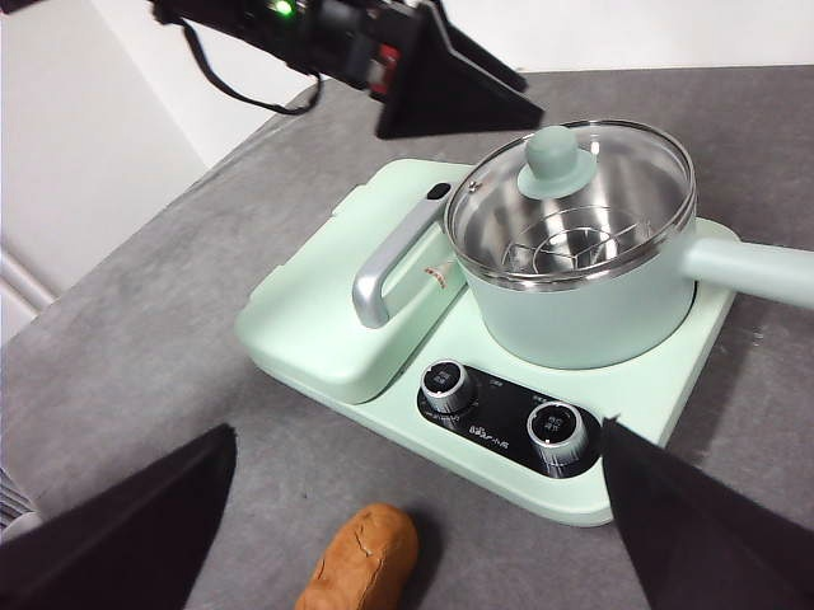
Where is the potato located with respect to the camera? Answer as x, y, z in mm, with axes x forward, y left, z up.
(352, 32, -160)
how far is the knob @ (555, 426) from the camera along each axis (x forward, y left, z up)? give three numbers in mm.
(343, -82, -74)
Where is the lid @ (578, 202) located with respect to the camera? Answer as x, y, z in mm, with axes x forward, y left, z up.
(377, -106, 66)
